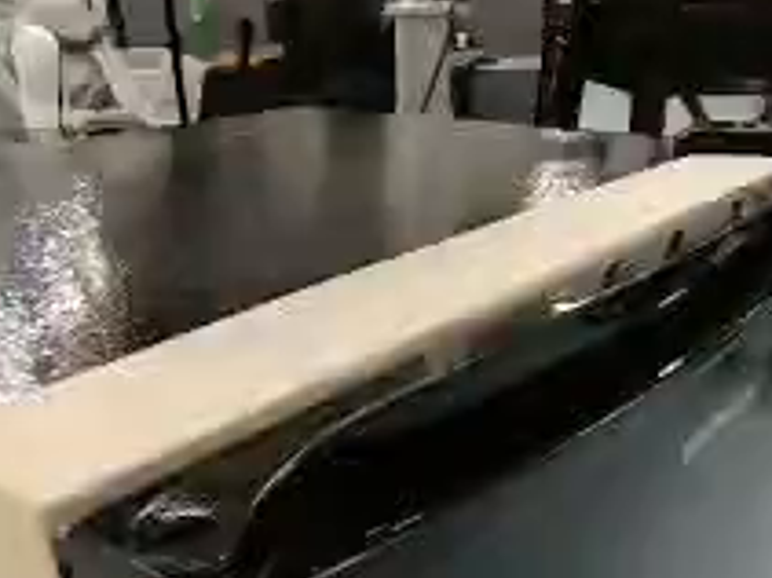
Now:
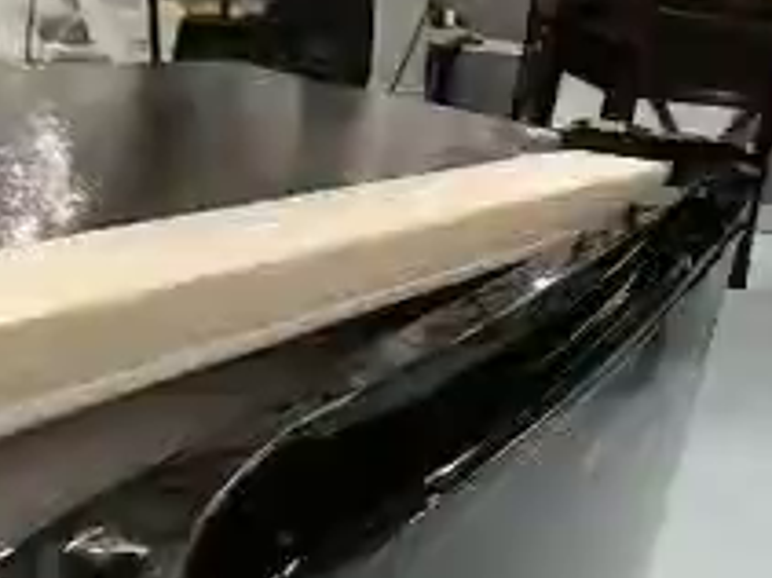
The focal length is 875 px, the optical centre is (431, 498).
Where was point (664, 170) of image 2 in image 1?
out of view
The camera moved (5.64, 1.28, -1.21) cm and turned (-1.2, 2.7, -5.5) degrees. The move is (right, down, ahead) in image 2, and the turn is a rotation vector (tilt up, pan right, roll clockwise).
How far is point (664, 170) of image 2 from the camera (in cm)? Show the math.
In image 1: out of view, so can't triangulate
Depth by eye ~ 45.3 cm
